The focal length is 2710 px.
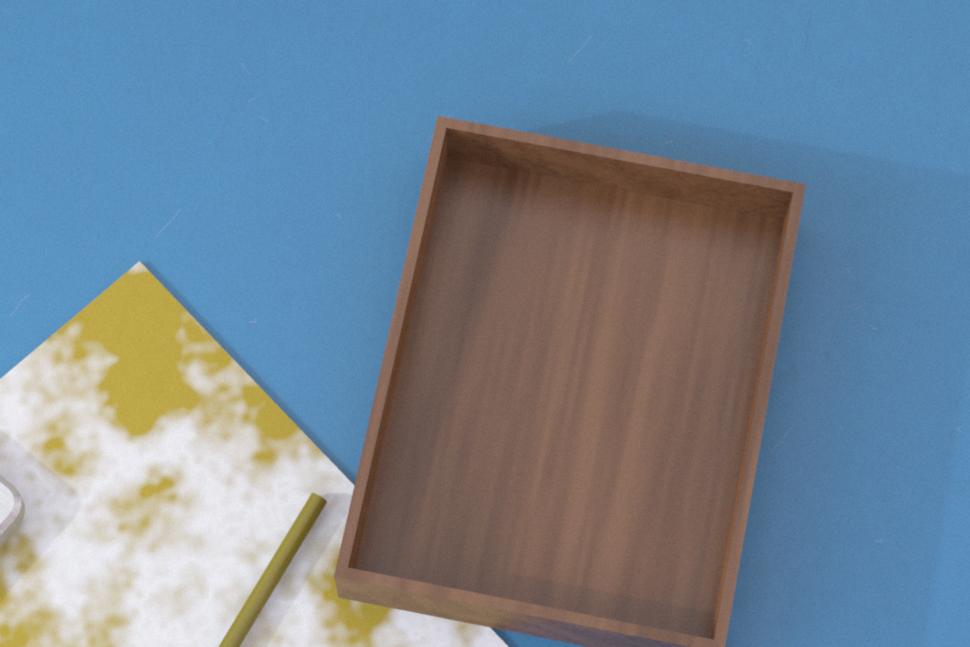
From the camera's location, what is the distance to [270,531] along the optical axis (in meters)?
0.888

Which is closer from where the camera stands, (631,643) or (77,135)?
(631,643)

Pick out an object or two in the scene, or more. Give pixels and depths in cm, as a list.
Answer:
- tray [572, 392]: 90.0 cm

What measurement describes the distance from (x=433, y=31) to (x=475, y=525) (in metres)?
0.181

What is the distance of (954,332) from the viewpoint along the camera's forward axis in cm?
91.2

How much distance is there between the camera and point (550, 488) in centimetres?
89.0

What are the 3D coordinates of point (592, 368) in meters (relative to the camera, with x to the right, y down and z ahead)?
(0.036, 0.015, 0.903)

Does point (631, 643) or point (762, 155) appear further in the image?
point (762, 155)

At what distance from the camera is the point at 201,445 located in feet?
2.944

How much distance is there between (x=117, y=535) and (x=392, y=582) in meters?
0.099

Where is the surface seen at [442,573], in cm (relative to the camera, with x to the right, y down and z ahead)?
(-1.4, 8.1, 88.0)

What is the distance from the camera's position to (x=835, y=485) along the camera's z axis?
0.895 metres

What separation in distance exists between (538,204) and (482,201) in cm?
1.9

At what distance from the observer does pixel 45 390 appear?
904mm

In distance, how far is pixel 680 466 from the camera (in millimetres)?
892

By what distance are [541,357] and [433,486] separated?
2.25 inches

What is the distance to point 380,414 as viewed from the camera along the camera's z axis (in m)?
0.871
